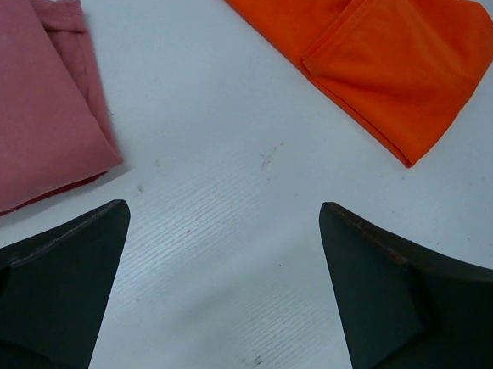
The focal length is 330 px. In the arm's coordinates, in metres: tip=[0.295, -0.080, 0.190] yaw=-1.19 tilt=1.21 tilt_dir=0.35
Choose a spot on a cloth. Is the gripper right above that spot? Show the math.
Cloth: at (42, 140)
Where the gripper would land: (213, 247)
Gap right in the picture ≈ -0.143 m
Gap up in the picture ≈ 0.078 m
Picture right, in the arm's axes = (cos(yaw), sin(yaw)) = (cos(-1.19), sin(-1.19)) = (0.372, -0.928)
Picture up, in the arm's axes = (-sin(yaw), cos(yaw)) = (0.928, 0.372)
Move = gap right × picture right + gap up × picture up = -0.143 × (0.372, -0.928) + 0.078 × (0.928, 0.372) = (0.019, 0.162) m
Goal = tip + move = (0.295, -0.080) + (0.019, 0.162) = (0.314, 0.082) m
Distance to move = √(0.019² + 0.162²) = 0.163 m
Lined up (within 0.02 m)? 0.163 ≥ 0.02, so no
